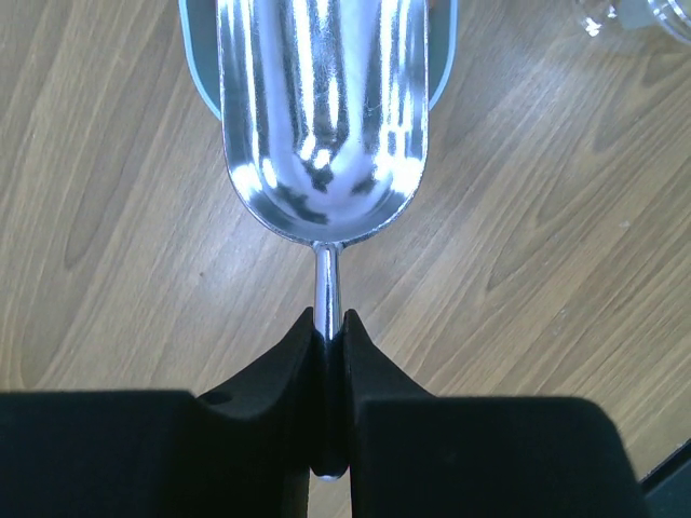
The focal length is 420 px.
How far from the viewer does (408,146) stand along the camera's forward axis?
12.2 cm

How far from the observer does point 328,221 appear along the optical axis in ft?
0.398

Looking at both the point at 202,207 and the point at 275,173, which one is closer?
the point at 275,173

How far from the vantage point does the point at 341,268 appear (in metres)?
0.237

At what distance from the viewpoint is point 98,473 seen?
3.1 cm

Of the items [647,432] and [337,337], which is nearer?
[337,337]

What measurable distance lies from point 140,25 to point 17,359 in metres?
0.213

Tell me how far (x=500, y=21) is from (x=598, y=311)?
16.8cm

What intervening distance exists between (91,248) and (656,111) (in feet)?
0.999

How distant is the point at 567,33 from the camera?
7.65 inches

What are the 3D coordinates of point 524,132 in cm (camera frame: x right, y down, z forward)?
(8.8, -6.6, 21.0)

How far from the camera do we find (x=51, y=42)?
0.197 meters

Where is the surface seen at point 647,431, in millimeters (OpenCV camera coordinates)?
(199, 111, 279)

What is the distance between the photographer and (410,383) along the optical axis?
84mm

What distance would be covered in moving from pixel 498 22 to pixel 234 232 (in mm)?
165

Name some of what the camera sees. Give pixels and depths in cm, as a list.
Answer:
- silver scoop [325,119]: 11.4 cm

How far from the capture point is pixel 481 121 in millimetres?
208
